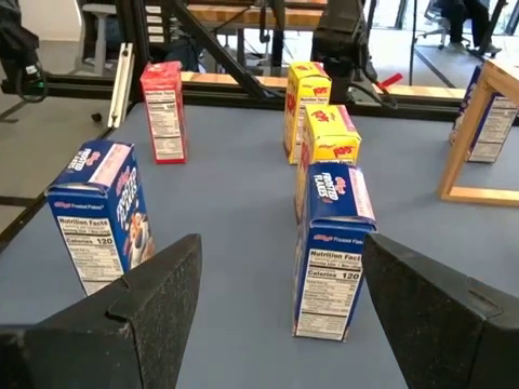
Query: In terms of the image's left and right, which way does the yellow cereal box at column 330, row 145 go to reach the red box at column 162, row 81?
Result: Left
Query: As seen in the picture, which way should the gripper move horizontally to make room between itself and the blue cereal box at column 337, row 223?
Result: Left
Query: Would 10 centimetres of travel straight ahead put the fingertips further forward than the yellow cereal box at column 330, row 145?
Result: No
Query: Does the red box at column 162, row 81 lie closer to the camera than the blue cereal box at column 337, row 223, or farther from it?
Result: Farther
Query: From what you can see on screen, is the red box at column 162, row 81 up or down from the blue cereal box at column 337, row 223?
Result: Up
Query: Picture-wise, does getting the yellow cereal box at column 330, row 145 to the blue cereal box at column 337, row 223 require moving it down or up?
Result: Down
